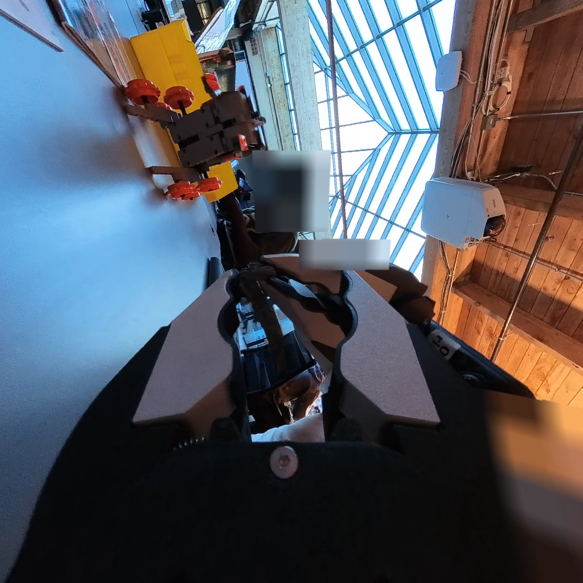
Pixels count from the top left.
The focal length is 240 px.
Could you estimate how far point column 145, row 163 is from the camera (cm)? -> Estimated at 28.9 centimeters.
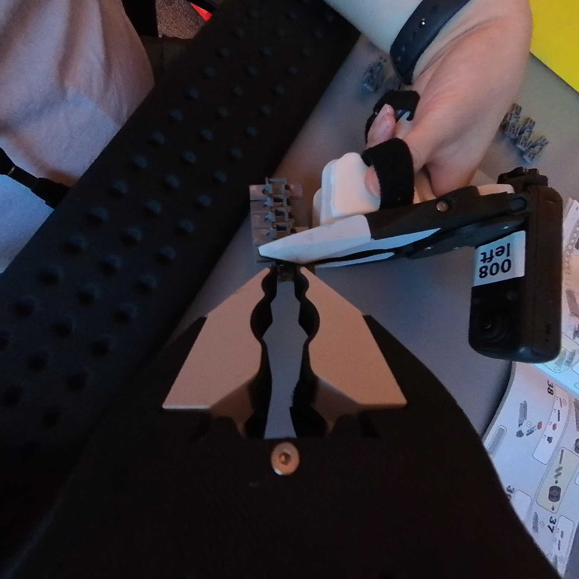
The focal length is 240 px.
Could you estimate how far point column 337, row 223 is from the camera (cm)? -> Estimated at 13.4 centimeters.
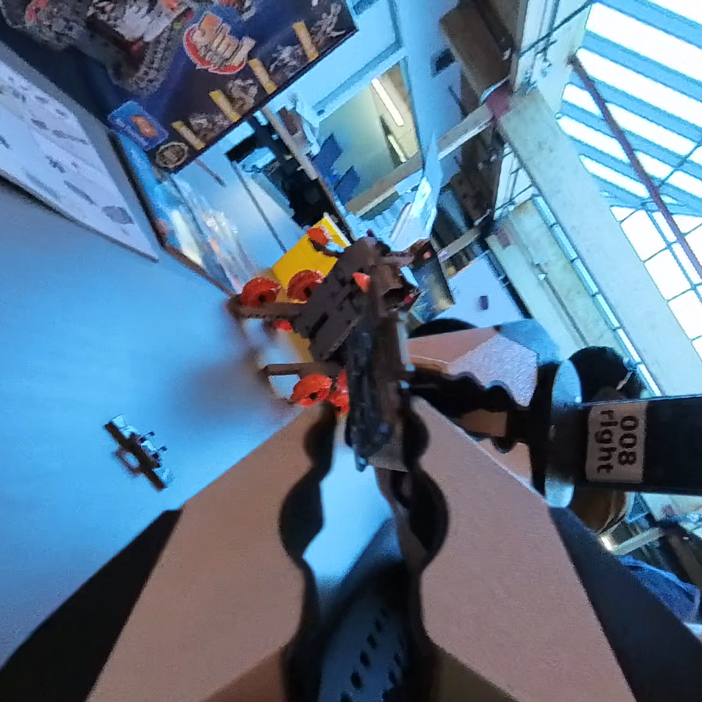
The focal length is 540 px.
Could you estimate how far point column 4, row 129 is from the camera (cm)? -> Estimated at 31.7 centimeters.
